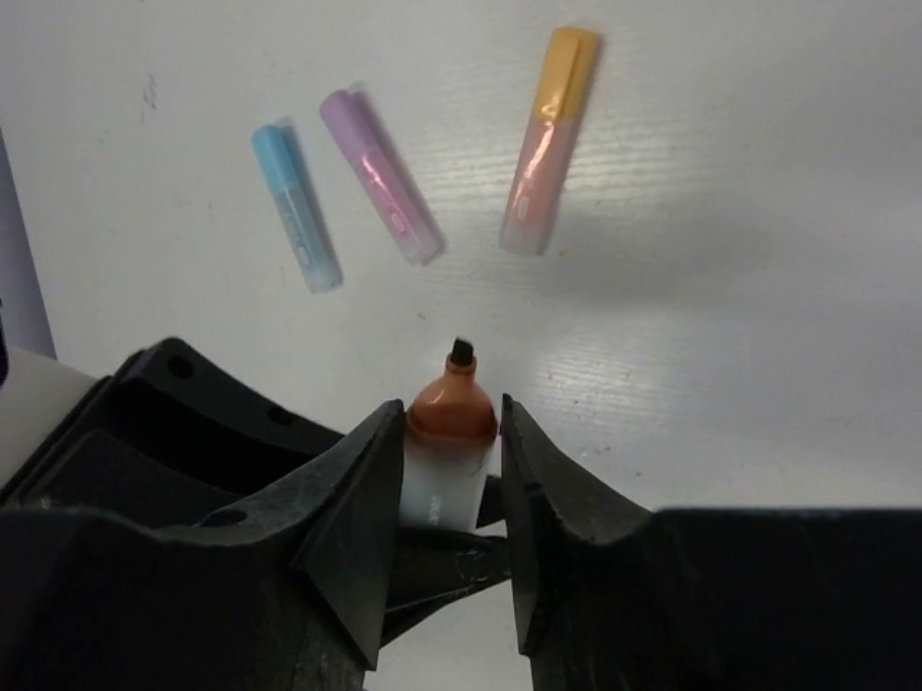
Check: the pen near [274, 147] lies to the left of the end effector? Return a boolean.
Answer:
True
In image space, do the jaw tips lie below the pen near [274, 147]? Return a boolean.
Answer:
True.
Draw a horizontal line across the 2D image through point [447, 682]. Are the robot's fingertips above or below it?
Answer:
Above.
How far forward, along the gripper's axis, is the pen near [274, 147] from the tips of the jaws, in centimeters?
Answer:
Around 26.5cm.
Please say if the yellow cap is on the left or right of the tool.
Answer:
Right.
